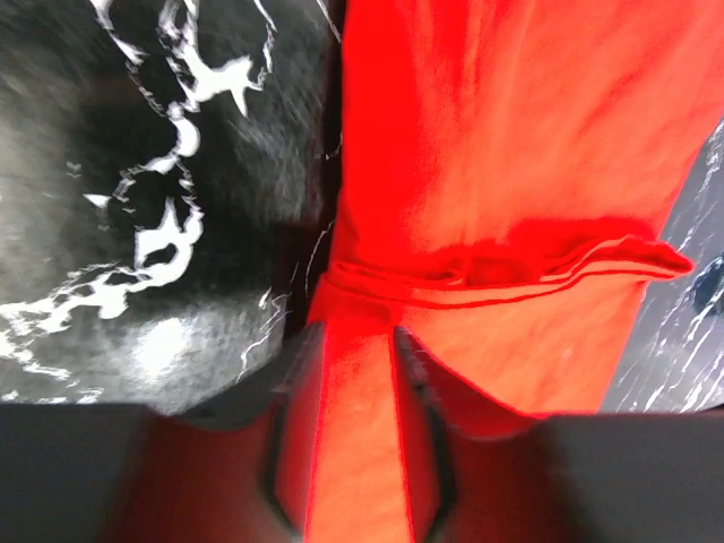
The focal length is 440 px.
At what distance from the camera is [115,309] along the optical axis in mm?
134

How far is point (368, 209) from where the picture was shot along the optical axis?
0.146m

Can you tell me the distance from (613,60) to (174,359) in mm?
214

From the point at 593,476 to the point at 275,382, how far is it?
67 mm

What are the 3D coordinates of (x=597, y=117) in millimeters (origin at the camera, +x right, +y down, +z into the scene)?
(105, -71, 195)

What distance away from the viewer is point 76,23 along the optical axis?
4.01 inches

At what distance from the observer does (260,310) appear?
6.32 inches

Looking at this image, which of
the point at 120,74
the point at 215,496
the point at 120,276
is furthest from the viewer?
the point at 120,276

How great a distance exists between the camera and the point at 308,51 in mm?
131

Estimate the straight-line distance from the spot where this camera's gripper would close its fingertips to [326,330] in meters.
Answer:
0.013

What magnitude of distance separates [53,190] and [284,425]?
85mm

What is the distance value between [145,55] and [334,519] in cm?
20.7

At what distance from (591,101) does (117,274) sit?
0.645 ft

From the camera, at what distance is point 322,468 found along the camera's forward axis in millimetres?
192

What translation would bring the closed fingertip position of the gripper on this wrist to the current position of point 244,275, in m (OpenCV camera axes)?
(-0.039, -0.019, 0.002)

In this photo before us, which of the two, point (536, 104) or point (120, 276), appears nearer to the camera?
point (120, 276)

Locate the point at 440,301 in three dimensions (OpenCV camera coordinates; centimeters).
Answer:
(3.0, 1.0, 17.3)

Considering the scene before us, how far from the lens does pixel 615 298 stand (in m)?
0.264

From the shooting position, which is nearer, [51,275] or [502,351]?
[51,275]

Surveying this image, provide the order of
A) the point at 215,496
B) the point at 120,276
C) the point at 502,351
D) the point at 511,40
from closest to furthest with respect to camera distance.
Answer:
1. the point at 215,496
2. the point at 120,276
3. the point at 511,40
4. the point at 502,351

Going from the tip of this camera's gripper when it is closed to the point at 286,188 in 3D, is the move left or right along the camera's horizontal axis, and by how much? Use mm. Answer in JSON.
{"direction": "left", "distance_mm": 24}

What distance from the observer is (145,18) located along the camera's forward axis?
0.354 ft

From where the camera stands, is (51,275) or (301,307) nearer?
(51,275)

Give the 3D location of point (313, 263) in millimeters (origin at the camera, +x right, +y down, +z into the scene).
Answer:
(-18, -5, 164)

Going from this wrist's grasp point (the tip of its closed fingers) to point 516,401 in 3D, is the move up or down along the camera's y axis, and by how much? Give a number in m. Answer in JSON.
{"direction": "down", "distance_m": 0.053}

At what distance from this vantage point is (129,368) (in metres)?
0.144

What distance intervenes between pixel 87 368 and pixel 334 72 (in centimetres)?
12.1
